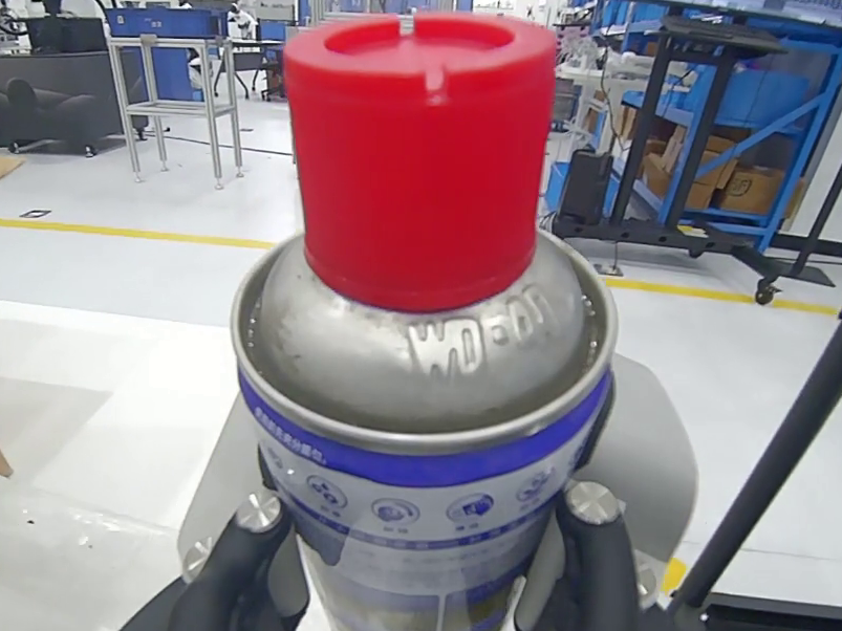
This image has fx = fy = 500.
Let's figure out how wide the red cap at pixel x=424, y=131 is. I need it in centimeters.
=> 3.1 centimeters.
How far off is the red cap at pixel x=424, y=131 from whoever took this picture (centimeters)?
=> 5.4 centimeters.
